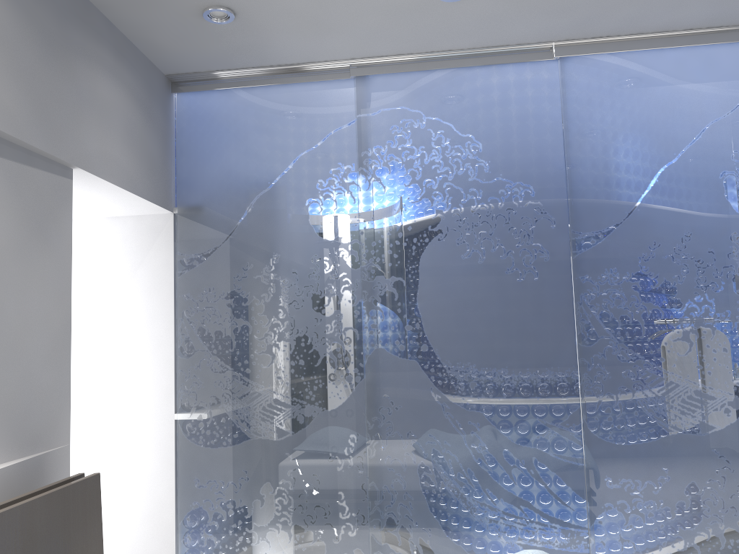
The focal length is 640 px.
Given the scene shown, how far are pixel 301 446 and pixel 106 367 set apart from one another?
1176 millimetres

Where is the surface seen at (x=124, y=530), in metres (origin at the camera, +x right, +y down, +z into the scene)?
(-1.31, 1.36, 3.43)

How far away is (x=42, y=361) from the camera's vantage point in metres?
2.36

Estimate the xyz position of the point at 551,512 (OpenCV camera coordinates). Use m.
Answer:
(0.89, 1.15, 3.13)

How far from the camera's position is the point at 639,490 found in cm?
306

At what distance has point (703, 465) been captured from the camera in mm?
3036

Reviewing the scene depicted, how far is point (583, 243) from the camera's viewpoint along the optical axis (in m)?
3.20

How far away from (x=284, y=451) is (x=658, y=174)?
236 cm

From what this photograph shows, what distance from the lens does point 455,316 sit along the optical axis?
10.7ft

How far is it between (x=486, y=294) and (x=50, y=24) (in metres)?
2.25

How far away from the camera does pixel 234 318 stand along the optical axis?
3436 mm

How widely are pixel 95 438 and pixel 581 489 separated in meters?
2.56

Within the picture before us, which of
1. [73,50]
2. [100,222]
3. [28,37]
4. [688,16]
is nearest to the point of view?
[28,37]

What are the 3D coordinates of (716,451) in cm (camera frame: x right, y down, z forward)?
(165, 83, 303)

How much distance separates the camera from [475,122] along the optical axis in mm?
3342

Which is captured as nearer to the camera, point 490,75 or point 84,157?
point 84,157

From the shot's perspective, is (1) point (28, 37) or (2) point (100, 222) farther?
(2) point (100, 222)

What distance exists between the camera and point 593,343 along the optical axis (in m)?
3.15

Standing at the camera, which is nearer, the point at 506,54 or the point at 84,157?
the point at 84,157

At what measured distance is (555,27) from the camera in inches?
123

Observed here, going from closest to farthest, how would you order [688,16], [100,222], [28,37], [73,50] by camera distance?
[28,37]
[73,50]
[688,16]
[100,222]

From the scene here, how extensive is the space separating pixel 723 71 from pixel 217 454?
3235mm

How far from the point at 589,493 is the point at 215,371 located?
1.99m
